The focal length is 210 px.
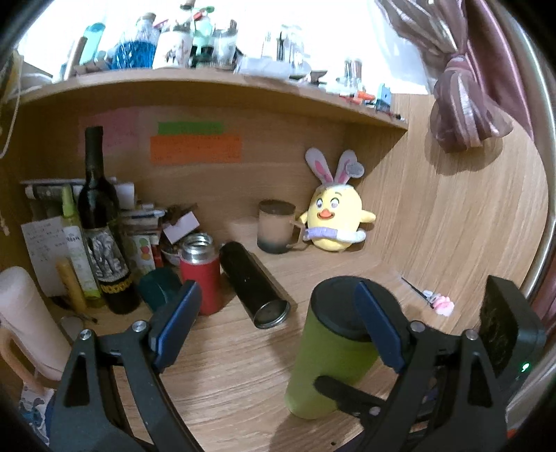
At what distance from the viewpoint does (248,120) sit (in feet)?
1.465

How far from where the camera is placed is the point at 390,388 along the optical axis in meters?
0.201

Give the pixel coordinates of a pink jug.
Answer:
[24, 323]

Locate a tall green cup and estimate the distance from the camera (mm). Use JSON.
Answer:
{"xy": [330, 362], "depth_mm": 112}

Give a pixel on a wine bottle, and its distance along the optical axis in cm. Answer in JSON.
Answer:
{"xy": [101, 222], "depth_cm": 21.5}

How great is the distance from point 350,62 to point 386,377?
0.697 meters

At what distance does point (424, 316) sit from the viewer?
33.5 centimetres

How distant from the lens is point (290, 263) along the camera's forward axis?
50.5cm

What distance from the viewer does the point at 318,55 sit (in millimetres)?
458

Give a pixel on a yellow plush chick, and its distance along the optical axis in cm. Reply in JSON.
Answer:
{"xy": [334, 219], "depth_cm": 51.2}

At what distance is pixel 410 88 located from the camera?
395 mm

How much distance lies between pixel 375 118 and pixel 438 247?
31.0cm

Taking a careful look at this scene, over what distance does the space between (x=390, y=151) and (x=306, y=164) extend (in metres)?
0.232

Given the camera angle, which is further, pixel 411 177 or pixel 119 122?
pixel 411 177

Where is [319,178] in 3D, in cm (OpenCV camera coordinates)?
(11.7, -13.6, 58.1)

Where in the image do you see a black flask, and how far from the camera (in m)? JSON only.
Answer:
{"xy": [254, 289], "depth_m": 0.317}

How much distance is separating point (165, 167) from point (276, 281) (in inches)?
13.40

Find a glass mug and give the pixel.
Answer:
(276, 226)

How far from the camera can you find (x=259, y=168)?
1.675 ft

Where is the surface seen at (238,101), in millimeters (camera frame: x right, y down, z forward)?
(-72, -230, 339)

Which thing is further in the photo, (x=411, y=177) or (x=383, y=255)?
(x=383, y=255)

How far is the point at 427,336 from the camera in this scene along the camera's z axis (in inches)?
2.41
